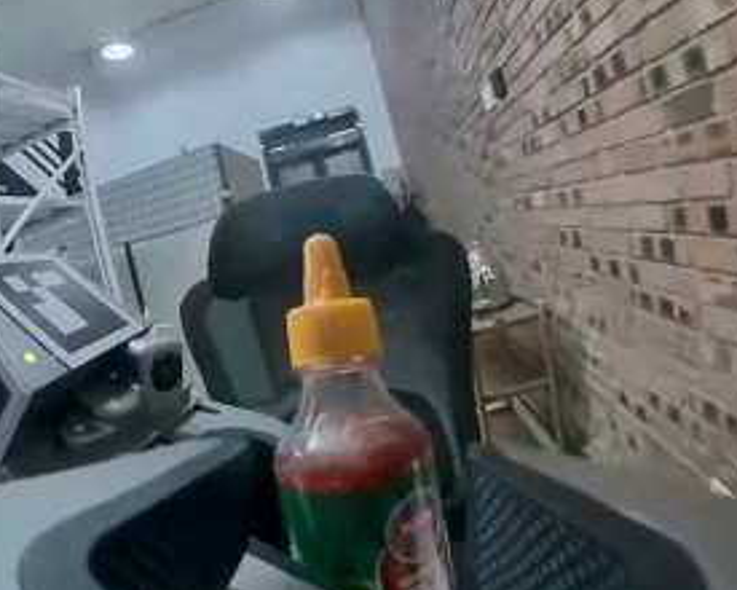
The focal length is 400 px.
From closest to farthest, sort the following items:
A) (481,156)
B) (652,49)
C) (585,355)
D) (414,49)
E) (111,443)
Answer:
1. (111,443)
2. (652,49)
3. (585,355)
4. (481,156)
5. (414,49)

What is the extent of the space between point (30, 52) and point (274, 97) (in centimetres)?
282.8

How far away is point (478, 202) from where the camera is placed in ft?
6.591

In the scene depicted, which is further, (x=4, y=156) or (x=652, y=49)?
(x=4, y=156)

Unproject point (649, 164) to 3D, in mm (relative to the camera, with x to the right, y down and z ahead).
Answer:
(513, -223, 623)

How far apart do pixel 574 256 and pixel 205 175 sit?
7.538 feet

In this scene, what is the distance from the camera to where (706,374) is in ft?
1.995

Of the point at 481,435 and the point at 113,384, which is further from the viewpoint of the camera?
the point at 481,435

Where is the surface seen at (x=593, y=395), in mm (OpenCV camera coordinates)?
(683, 320, 1148)

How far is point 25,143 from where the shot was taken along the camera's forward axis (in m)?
1.429

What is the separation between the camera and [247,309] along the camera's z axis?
2.204ft

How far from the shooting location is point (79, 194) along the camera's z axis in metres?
1.486

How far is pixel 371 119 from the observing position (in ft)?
14.672

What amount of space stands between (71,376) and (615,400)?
120.9cm

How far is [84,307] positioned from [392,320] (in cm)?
54.2

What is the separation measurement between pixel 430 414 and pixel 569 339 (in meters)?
0.802

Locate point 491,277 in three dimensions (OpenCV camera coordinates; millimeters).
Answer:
(411, -53, 1320)

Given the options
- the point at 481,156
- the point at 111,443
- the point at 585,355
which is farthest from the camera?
the point at 481,156

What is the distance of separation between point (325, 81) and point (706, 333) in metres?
4.745

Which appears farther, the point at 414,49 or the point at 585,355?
the point at 414,49

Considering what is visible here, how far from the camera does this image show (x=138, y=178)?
2.557m

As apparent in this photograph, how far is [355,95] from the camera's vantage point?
4.426 m

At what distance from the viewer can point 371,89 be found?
14.497 feet
